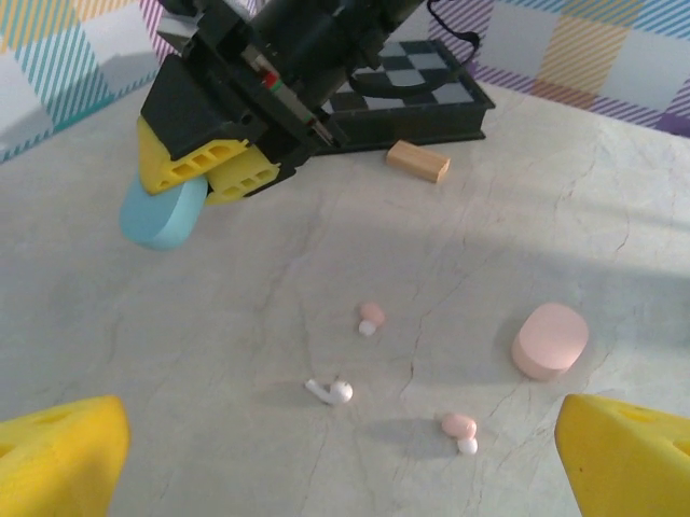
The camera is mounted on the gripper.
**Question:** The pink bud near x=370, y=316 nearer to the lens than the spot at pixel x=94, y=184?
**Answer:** Yes.

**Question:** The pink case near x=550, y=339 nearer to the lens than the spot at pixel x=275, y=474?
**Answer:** No.

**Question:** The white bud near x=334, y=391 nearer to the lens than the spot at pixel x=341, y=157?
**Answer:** Yes.

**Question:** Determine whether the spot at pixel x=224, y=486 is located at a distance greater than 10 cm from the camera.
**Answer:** Yes.

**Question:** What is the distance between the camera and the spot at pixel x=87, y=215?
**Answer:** ~39.8 cm.

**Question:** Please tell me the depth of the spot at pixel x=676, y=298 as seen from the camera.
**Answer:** ~34.9 cm.

